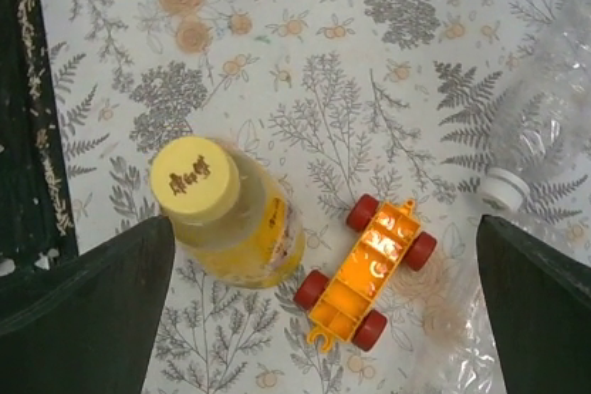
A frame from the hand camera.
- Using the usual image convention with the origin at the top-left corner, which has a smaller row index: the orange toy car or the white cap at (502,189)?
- the white cap
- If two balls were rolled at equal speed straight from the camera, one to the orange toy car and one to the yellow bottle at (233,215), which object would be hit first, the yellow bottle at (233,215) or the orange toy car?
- the yellow bottle
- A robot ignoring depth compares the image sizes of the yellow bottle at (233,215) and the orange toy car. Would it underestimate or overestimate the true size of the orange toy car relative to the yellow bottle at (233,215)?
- underestimate
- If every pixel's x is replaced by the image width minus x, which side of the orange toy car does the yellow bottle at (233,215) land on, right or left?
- right
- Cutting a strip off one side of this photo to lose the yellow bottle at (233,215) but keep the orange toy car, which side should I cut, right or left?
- left
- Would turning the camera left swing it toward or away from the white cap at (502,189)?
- away from
